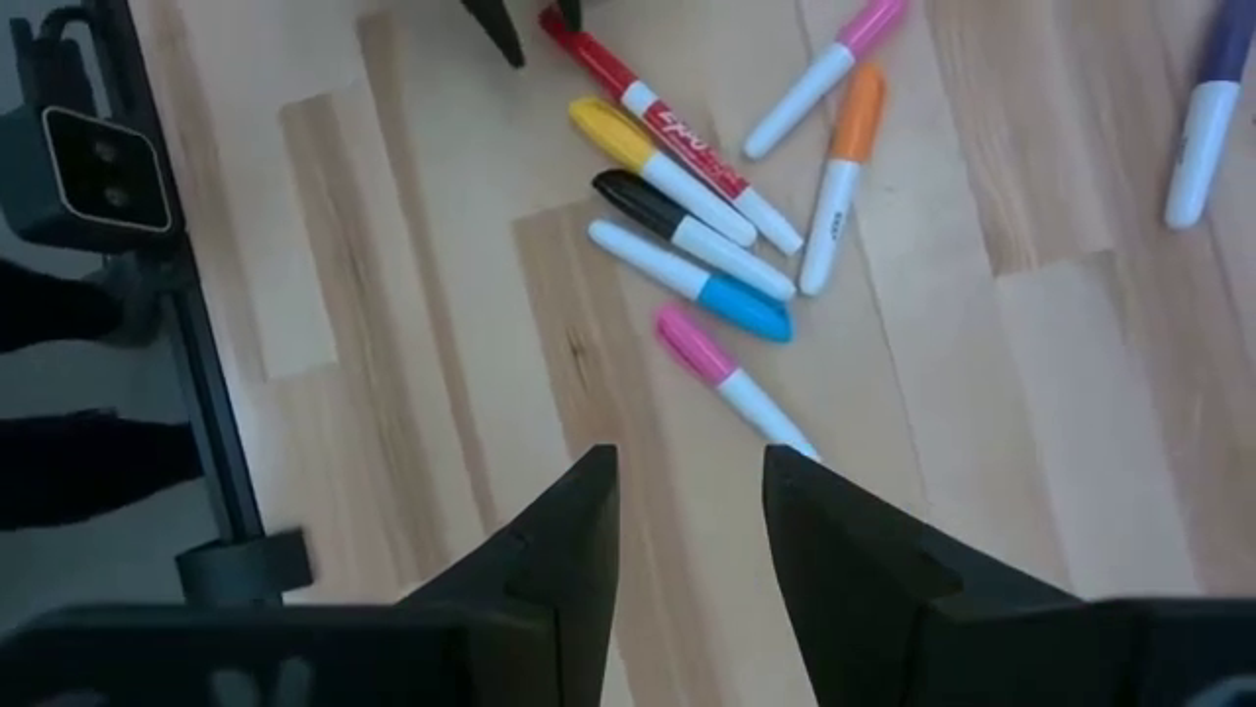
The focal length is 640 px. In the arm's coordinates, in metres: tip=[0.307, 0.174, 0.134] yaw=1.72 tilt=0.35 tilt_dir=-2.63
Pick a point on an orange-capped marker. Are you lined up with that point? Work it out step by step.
Orange-capped marker: at (866, 99)
Spot straight below the gripper: (703, 393)
Gap right in the image ≈ 0.060 m
Gap up in the image ≈ 0.111 m
Image right, in the arm's axes = (cos(yaw), sin(yaw)) = (cos(1.72), sin(1.72)) = (-0.149, 0.989)
Image up, in the arm's axes = (-sin(yaw), cos(yaw)) = (-0.989, -0.149)
Move = gap right × image right + gap up × image up = 0.060 × (-0.149, 0.989) + 0.111 × (-0.989, -0.149) = (-0.119, 0.043) m
New position = tip + move = (0.307, 0.174) + (-0.119, 0.043) = (0.188, 0.217) m
Distance to move = √((-0.119)² + 0.043²) = 0.127 m
Lined up (within 0.02 m)? 0.127 ≥ 0.02, so no
